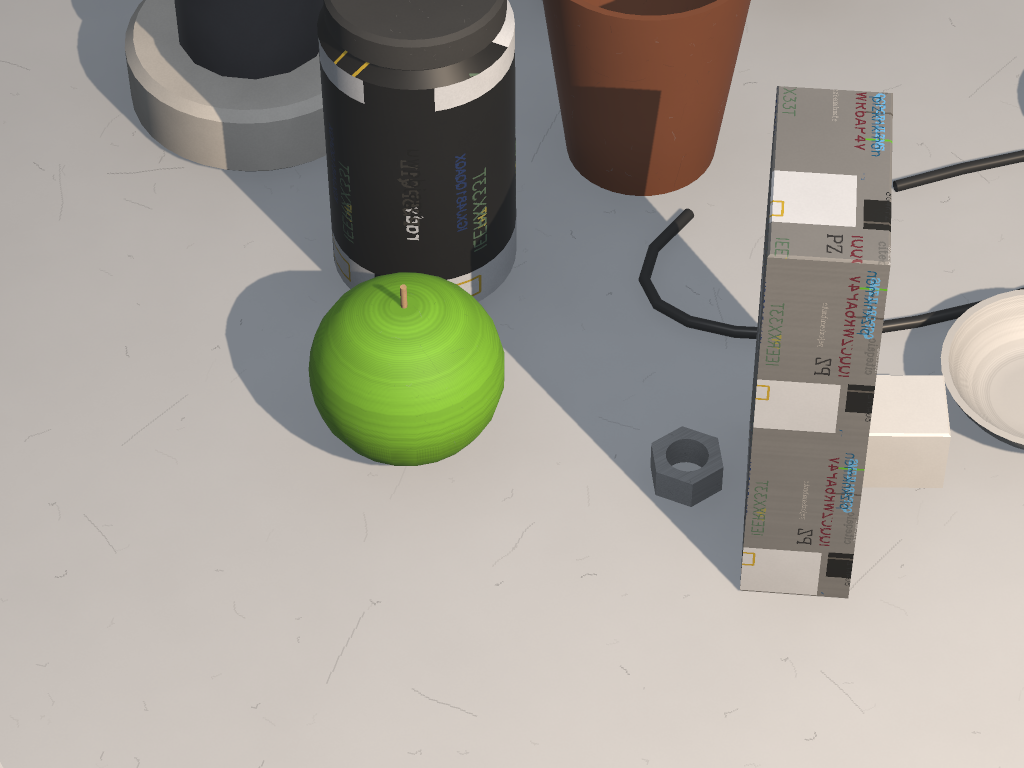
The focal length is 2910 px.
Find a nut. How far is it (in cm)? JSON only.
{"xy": [690, 452], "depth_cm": 111.9}
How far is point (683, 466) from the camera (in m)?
1.12
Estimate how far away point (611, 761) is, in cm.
102.9
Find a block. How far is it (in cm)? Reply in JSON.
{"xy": [908, 433], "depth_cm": 109.1}
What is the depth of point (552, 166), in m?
1.24
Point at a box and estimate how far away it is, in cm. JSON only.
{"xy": [817, 338], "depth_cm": 97.7}
